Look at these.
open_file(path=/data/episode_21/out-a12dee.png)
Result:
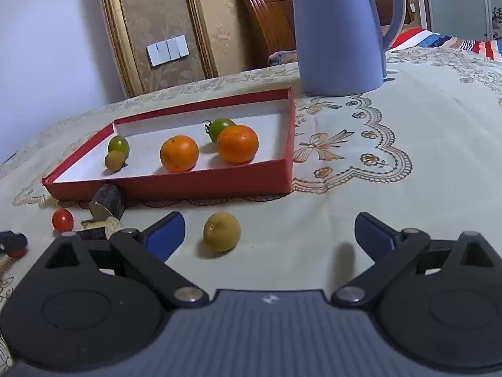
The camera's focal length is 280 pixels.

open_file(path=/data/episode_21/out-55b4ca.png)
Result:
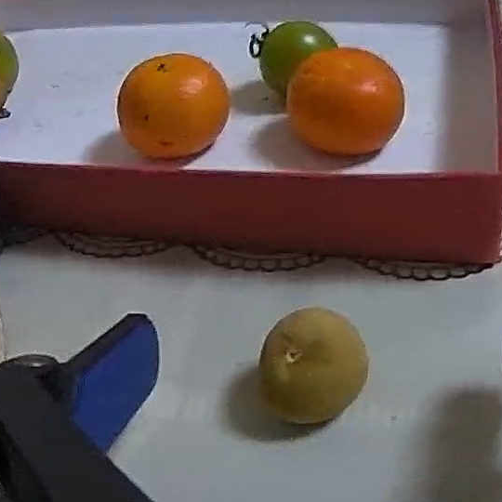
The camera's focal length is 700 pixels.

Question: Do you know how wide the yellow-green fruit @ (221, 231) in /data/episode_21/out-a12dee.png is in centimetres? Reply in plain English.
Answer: 2.6cm

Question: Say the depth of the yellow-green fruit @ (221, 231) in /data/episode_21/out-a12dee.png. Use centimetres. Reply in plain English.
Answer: Looks like 17.9cm.

